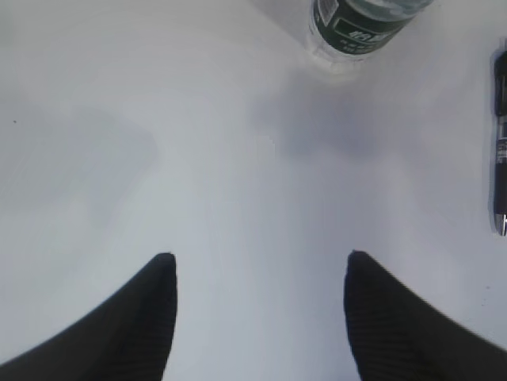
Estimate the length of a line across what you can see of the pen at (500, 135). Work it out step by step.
True size ~ 12.8 cm
Edge pixels: (500, 55), (500, 233)
Apparent size = 233 - 55 = 178 px
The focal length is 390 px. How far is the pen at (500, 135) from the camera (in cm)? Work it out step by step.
Distance = focal length * true size / apparent size = 390 * 12.8 / 178 = 28.0 cm
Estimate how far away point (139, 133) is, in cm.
26.9
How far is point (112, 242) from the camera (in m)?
0.268
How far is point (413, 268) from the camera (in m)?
0.280
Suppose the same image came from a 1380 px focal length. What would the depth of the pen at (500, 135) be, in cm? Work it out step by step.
Distance = focal length * true size / apparent size = 1380 * 12.8 / 178 = 99.2 cm
